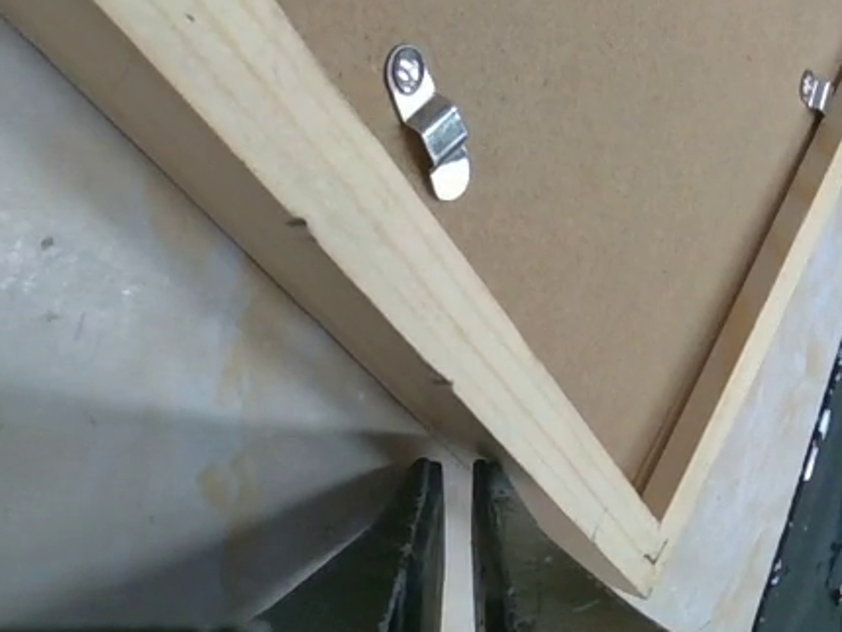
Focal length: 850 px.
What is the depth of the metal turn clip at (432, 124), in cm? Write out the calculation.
True size ≈ 2.4 cm
Endpoints: (396, 46), (463, 190)
Size in pixels = √((463 - 396)² + (190 - 46)²) = 159 px
Distance = focal length × true size / size in pixels = 850 × 2.4 / 159 = 12.8 cm
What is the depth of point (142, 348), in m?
0.106
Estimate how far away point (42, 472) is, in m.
0.100
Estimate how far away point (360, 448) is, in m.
0.140
